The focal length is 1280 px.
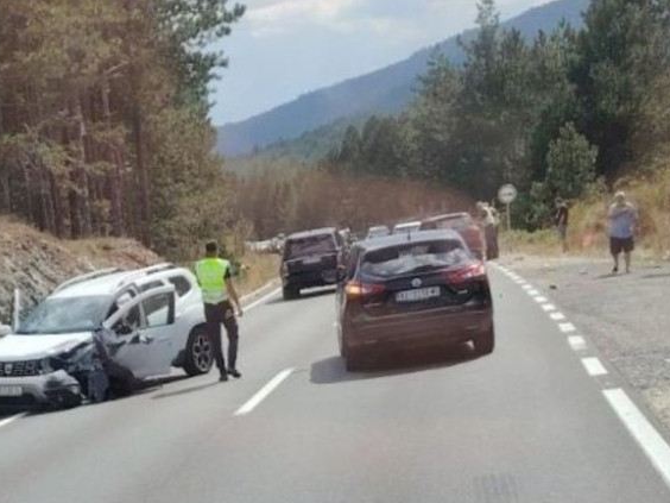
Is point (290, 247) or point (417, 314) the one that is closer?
point (417, 314)

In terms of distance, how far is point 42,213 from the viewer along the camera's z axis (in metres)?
36.7

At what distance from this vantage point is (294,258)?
33360 mm

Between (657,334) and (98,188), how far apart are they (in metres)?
30.7

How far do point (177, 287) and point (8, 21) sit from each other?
52.1 ft

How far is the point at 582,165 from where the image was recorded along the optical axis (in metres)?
65.8

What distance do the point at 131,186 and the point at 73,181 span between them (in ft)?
35.9

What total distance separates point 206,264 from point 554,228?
151 ft

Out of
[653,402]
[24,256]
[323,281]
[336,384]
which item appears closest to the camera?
[653,402]

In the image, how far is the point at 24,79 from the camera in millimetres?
31875

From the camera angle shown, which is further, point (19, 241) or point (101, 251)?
point (101, 251)

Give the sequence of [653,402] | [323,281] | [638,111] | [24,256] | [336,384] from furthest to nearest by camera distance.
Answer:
[638,111], [323,281], [24,256], [336,384], [653,402]

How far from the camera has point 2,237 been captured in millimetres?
25910

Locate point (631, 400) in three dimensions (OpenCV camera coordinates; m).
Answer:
(2.51, 1.26, 10.85)

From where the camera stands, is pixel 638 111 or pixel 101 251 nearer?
pixel 101 251

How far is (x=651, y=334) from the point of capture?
15701 mm

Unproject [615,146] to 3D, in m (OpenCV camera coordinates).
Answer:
(15.82, -5.89, 71.98)

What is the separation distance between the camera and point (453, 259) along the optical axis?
612 inches

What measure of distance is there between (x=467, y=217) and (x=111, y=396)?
22.4 m

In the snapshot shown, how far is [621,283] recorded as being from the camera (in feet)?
82.2

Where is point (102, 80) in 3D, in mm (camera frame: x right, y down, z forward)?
(-7018, -5170, 38816)

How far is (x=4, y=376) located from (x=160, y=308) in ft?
8.92

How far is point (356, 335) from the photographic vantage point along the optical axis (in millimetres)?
15119
